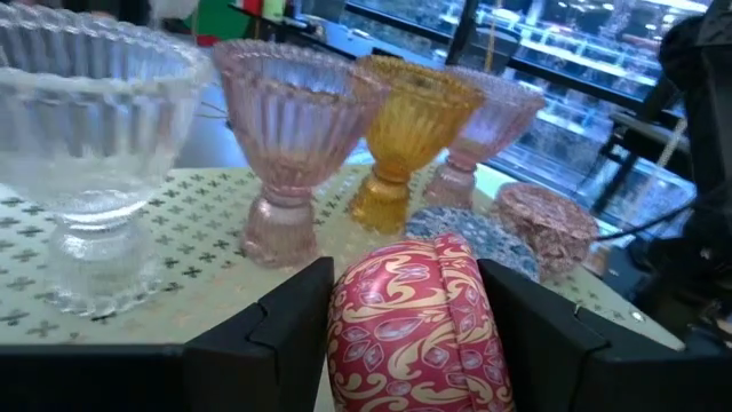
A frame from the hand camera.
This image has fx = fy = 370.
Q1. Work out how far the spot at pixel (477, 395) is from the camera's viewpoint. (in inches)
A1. 2.8in

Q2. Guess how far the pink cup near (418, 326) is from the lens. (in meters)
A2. 0.078m

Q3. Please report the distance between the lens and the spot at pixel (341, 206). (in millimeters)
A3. 238mm

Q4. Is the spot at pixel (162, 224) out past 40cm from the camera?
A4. no

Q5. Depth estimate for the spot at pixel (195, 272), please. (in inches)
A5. 6.3in

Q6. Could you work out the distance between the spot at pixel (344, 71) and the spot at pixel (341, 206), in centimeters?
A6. 9.1cm

